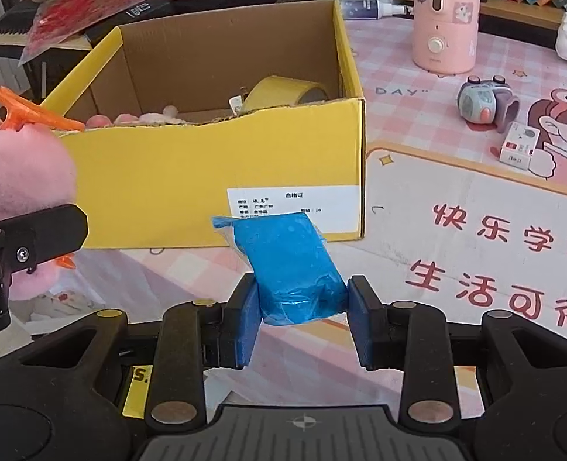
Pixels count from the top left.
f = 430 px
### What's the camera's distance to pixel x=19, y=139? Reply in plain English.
From the lens, pixel x=19, y=139 is about 140 millimetres away.

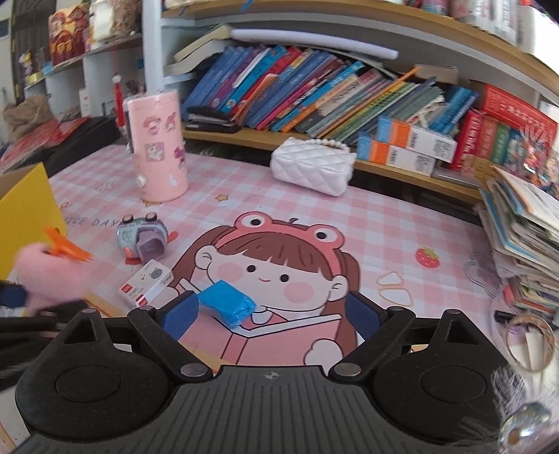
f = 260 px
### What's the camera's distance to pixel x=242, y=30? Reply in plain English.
From the lens, pixel x=242, y=30 is about 373 millimetres away.

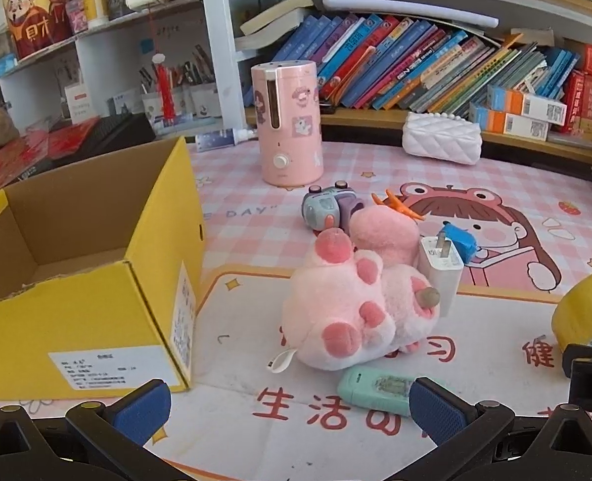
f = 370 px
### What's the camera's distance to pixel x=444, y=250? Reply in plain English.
From the lens, pixel x=444, y=250 is about 265 millimetres away.

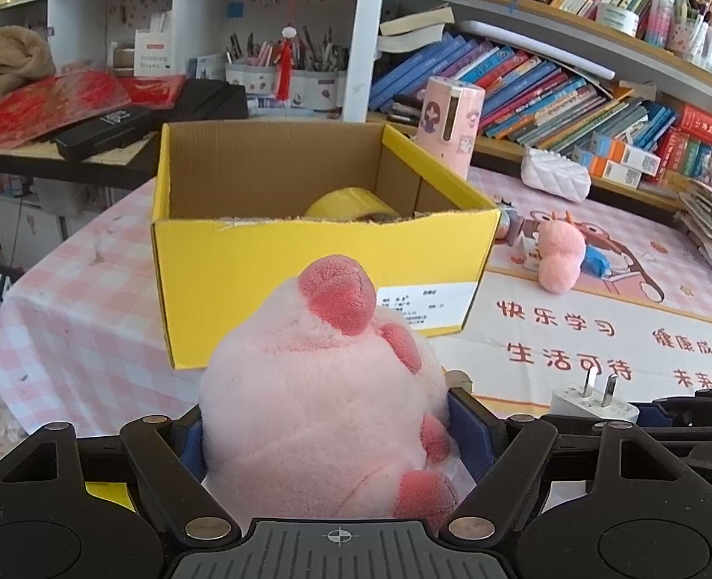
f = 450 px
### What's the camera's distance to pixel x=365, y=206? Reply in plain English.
From the lens, pixel x=365, y=206 is about 371 millimetres away.

